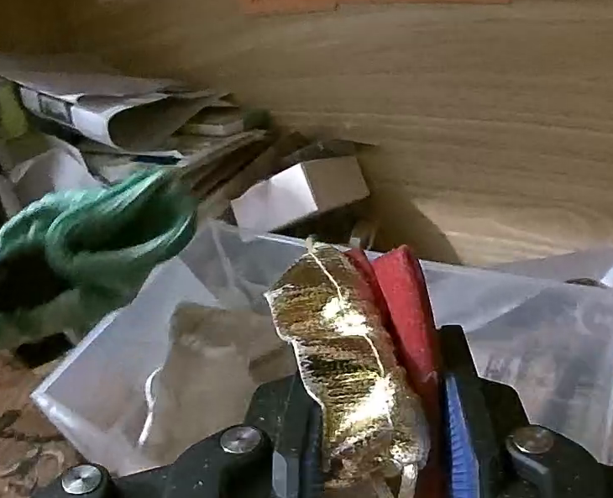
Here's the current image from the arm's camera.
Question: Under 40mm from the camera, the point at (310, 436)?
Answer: No

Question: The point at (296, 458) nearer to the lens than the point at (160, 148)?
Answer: Yes

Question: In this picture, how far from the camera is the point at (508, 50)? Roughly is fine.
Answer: About 273mm

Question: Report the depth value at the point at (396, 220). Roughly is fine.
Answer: About 392mm

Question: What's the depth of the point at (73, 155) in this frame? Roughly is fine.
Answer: About 348mm

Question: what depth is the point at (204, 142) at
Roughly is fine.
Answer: About 360mm

